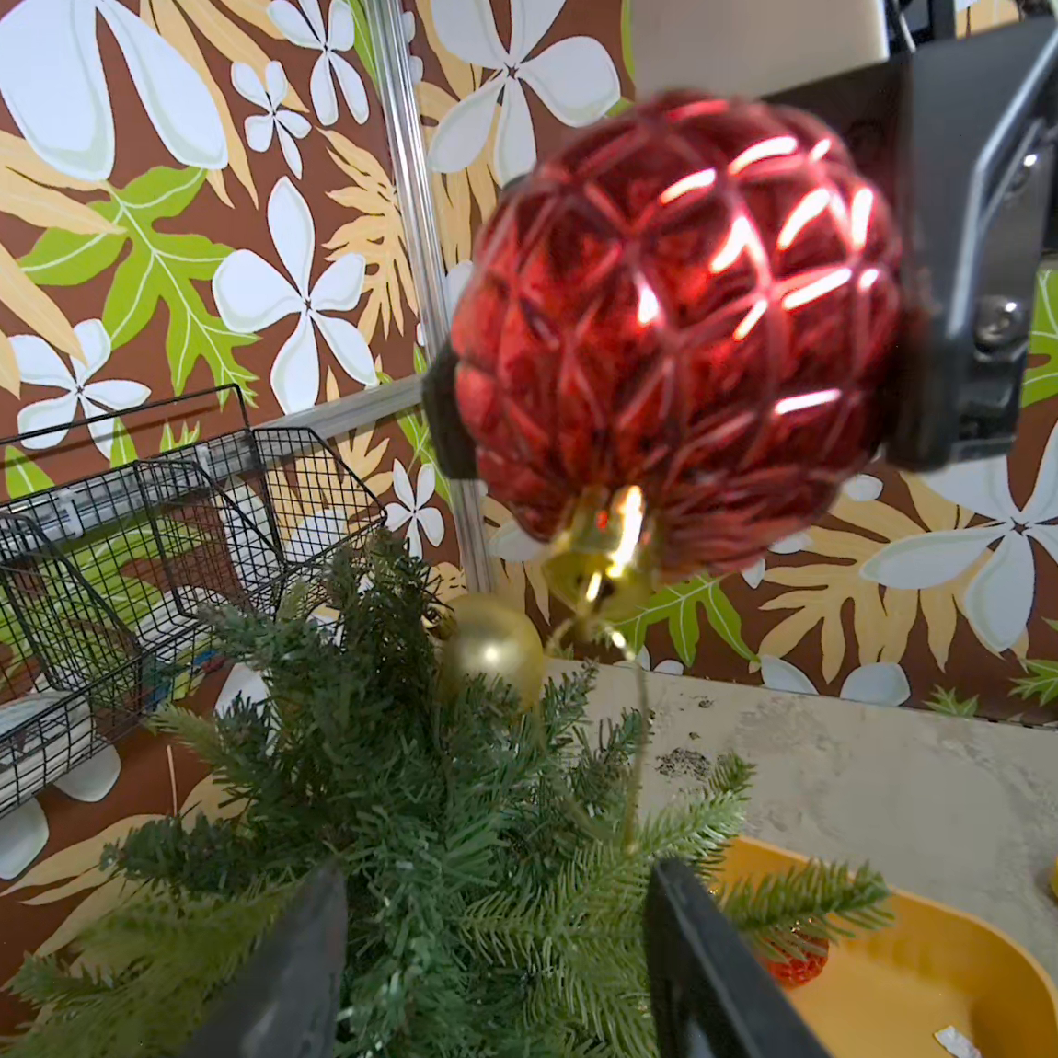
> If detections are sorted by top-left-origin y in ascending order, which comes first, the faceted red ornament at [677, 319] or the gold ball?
the faceted red ornament
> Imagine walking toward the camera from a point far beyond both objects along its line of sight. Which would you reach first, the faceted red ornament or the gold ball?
the gold ball
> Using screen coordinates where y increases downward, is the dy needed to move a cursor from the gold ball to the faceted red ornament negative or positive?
negative
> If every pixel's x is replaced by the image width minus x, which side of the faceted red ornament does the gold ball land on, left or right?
right
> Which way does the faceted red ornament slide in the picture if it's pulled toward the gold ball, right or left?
left
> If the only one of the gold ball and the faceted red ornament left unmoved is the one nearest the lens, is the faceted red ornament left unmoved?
yes
